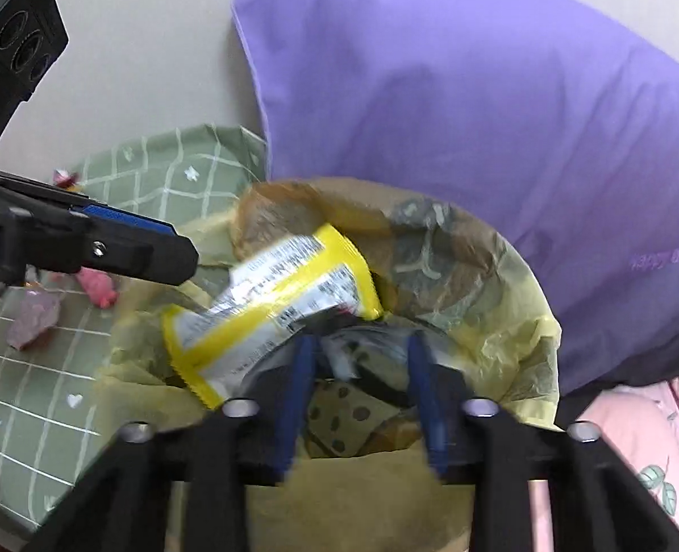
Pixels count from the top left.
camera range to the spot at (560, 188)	10 in
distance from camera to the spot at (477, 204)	10 in
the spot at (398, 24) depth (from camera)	8 in
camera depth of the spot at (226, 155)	14 in
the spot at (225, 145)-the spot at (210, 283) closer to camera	the spot at (210, 283)
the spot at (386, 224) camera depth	8 in
